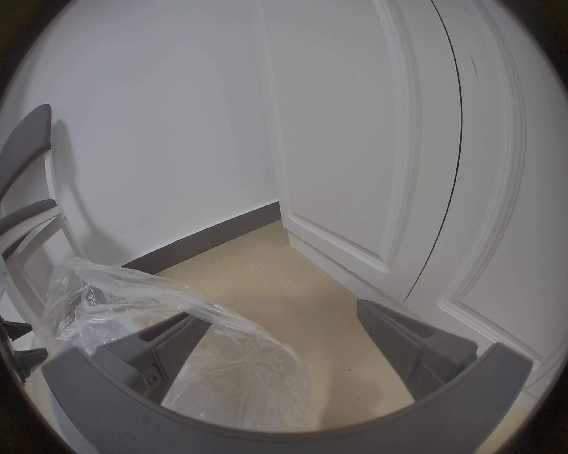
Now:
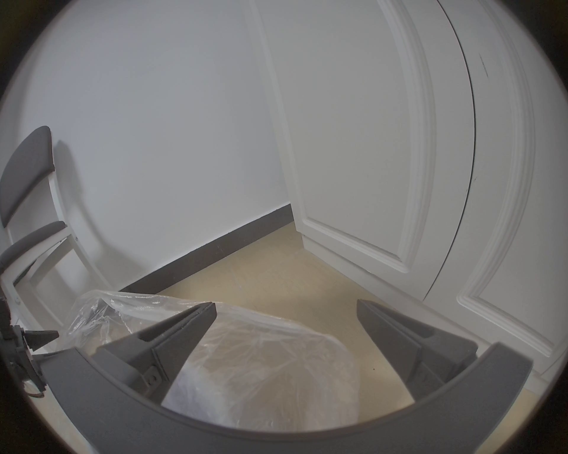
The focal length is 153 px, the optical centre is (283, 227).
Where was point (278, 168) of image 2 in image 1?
[270, 164]
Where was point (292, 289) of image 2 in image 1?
[273, 284]
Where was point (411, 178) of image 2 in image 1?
[395, 177]
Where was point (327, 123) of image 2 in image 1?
[317, 119]
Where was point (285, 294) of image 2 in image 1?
[266, 288]
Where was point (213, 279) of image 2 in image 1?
[197, 270]
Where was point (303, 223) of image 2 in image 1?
[289, 219]
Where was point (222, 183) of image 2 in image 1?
[213, 175]
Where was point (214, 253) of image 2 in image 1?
[200, 244]
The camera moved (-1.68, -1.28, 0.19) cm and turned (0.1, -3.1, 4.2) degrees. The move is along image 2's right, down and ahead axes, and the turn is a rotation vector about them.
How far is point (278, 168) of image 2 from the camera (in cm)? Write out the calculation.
In image 1: (270, 164)
Lens distortion: small
Corrected for the turn = (270, 164) rotated by (-0.1, 3.1, -4.2) degrees = (274, 165)
Shift in x = 274 - 278 = -4 px, too small to triangulate
Depth by eye ≈ 62.6 cm
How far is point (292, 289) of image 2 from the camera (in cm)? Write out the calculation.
In image 1: (273, 284)
Lens distortion: small
Corrected for the turn = (273, 284) rotated by (-0.1, 3.1, -4.2) degrees = (285, 285)
Shift in x = 285 - 292 = -7 px, too small to triangulate
Depth by eye ≈ 41.8 cm
